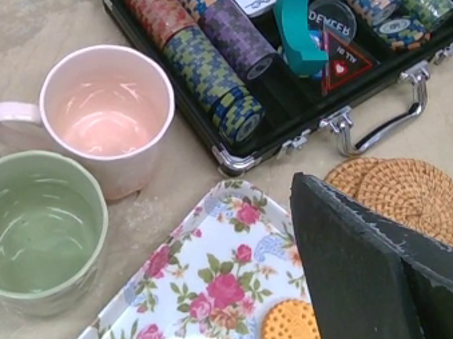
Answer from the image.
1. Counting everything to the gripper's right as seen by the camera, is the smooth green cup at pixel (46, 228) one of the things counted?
No.
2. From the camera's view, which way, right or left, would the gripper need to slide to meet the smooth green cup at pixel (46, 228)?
Left.
